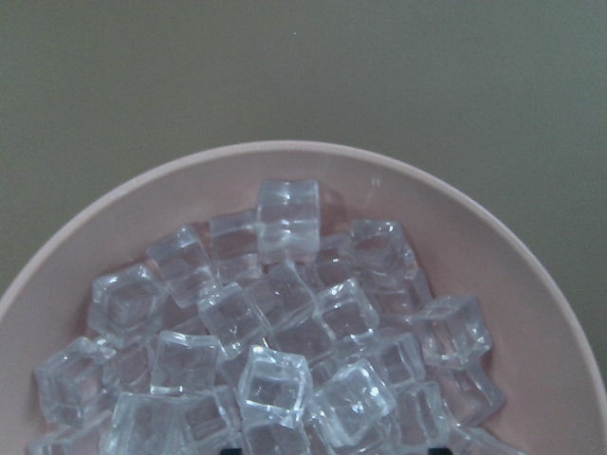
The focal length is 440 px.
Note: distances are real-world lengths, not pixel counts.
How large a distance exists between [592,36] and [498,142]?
3.59 inches

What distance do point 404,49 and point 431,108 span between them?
0.125 feet

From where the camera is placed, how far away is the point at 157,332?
0.174 meters

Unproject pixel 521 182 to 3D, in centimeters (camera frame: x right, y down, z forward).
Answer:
(12.1, -2.6, 24.5)

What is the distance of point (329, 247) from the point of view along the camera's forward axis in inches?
7.20

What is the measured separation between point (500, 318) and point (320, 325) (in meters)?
0.069

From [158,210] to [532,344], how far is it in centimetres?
14.2

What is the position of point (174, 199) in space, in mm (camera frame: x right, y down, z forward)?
(-46, -11, 156)

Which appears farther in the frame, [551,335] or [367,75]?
[367,75]

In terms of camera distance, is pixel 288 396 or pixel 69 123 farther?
pixel 69 123

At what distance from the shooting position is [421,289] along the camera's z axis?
185 millimetres

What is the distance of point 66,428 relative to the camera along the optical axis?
15.7 centimetres

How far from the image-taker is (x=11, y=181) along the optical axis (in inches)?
9.21

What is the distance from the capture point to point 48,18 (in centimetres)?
24.8

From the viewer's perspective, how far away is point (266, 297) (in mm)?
180

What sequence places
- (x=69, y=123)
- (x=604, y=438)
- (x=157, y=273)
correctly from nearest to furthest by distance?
(x=604, y=438) → (x=157, y=273) → (x=69, y=123)

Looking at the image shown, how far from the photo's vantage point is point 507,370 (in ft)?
0.563

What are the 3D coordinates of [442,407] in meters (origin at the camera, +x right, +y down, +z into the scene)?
(0.055, 0.070, 0.175)

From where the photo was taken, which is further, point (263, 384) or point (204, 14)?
point (204, 14)

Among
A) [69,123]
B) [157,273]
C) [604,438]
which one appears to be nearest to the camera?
[604,438]

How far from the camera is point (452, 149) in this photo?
0.247m

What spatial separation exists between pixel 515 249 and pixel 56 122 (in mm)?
234

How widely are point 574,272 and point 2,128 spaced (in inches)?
12.59
